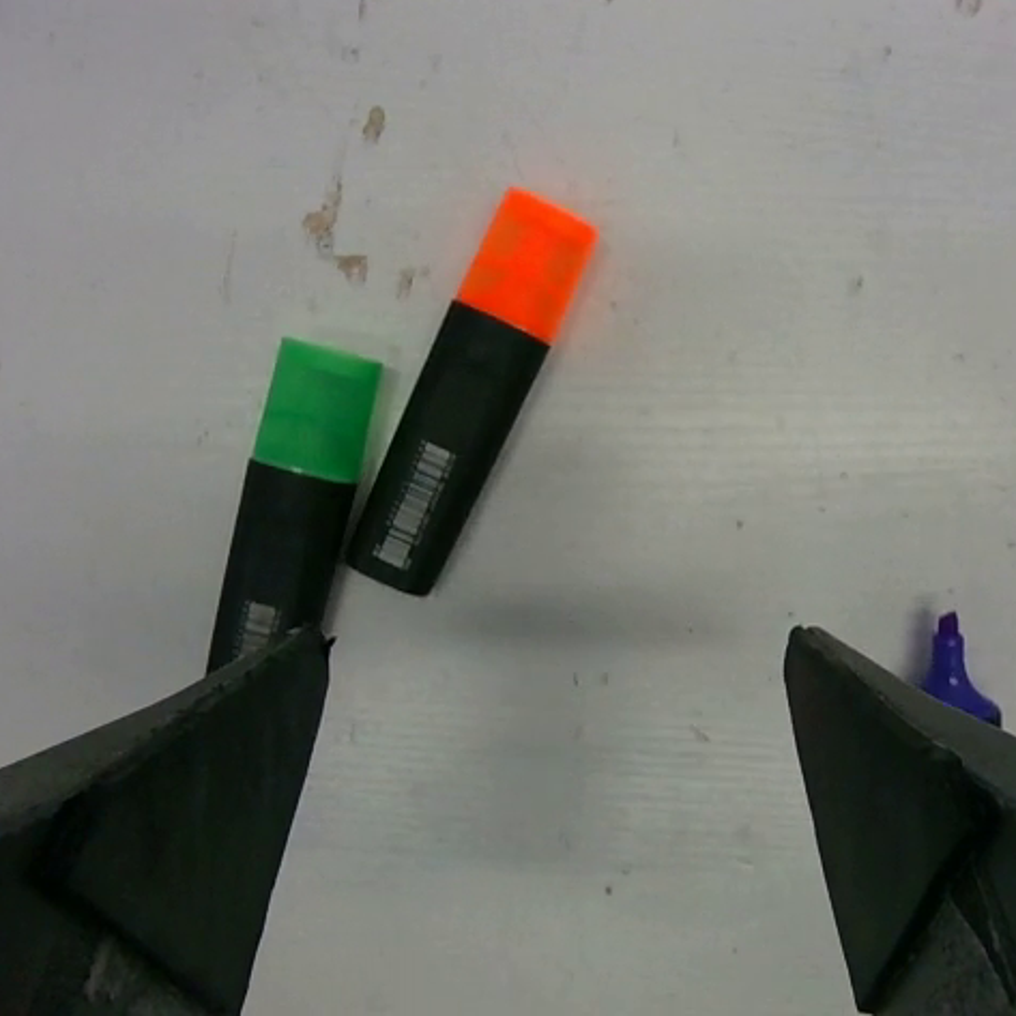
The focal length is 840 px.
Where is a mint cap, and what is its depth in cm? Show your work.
Pixel: (321, 402)
Endpoints: (304, 473), (335, 350)
Size in the image = sqrt((335 - 304)**2 + (473 - 350)**2) = 127 px
Physical size ~ 3.1 cm
Depth = focal length * physical size / size in the image = 840 * 3.1 / 127 = 20.5 cm
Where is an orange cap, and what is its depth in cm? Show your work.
Pixel: (535, 252)
Endpoints: (503, 320), (556, 208)
Size in the image = sqrt((556 - 503)**2 + (320 - 208)**2) = 124 px
Physical size ~ 3.1 cm
Depth = focal length * physical size / size in the image = 840 * 3.1 / 124 = 21.0 cm
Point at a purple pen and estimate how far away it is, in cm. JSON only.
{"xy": [946, 662], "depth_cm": 21.8}
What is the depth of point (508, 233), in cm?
20.8
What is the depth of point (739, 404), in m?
0.225
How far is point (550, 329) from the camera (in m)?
0.213
